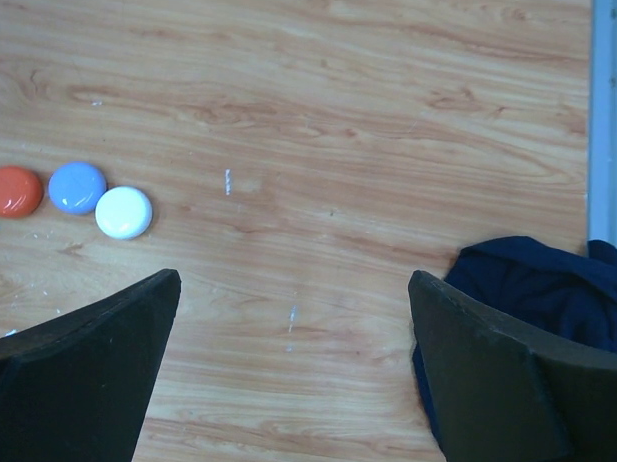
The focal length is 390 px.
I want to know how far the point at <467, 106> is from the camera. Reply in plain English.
From where the picture was taken, the point at <467, 106> is about 42.1 centimeters away.
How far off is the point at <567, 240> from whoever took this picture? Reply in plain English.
Looking through the camera, the point at <567, 240> is about 40.1 centimeters away.
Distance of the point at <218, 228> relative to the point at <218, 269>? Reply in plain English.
The Euclidean distance from the point at <218, 269> to the point at <218, 228> measures 4.0 centimeters.
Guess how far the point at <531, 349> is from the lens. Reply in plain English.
The point at <531, 349> lies at roughly 7.6 centimeters from the camera.
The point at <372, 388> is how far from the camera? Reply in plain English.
The point at <372, 388> sits 36.0 centimeters from the camera.
